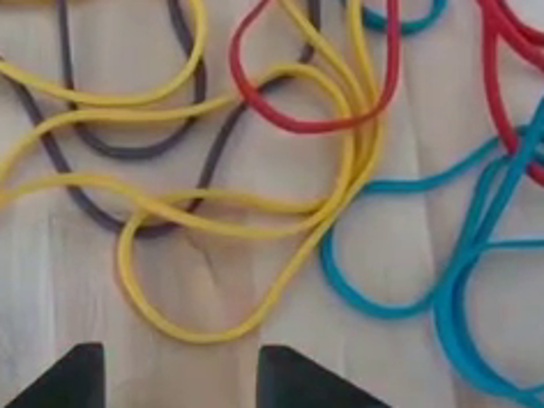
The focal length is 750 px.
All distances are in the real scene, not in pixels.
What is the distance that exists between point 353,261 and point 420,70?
2.02 inches

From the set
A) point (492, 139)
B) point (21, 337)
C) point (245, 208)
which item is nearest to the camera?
point (21, 337)

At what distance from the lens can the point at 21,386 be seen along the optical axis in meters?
0.136

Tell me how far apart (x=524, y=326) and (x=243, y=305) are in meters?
0.067

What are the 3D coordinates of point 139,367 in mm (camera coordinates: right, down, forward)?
(-26, 33, 146)

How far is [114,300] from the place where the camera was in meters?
0.148

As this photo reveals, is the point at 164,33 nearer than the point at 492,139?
Yes

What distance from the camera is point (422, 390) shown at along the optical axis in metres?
0.169

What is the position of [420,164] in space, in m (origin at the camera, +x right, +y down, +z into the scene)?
(0.033, -0.009, 0.183)

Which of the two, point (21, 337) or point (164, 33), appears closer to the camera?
point (21, 337)

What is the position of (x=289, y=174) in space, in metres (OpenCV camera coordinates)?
(0.003, -0.006, 0.169)

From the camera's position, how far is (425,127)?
0.611 ft

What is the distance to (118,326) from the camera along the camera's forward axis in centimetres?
14.7

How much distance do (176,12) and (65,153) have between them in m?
0.042

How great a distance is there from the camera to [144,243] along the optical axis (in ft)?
0.502

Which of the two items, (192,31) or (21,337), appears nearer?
(21,337)

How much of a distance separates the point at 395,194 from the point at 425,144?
1.5 cm

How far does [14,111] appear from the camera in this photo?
0.149 meters

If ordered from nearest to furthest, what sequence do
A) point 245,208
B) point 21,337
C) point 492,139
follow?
point 21,337 → point 245,208 → point 492,139

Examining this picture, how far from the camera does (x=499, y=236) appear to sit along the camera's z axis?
186 millimetres

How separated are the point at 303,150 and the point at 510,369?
0.221 ft

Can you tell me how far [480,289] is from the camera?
0.593 feet
